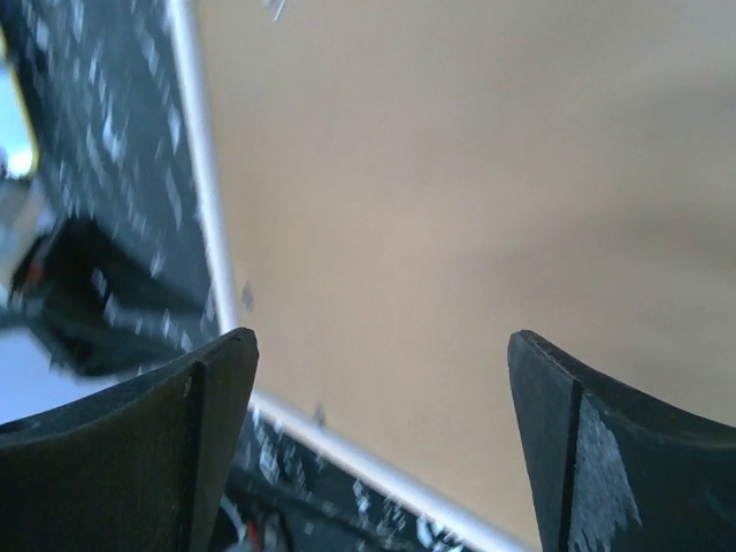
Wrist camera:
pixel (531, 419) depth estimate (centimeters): 12.0
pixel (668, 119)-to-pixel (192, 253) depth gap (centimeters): 28.6
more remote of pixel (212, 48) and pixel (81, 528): pixel (212, 48)
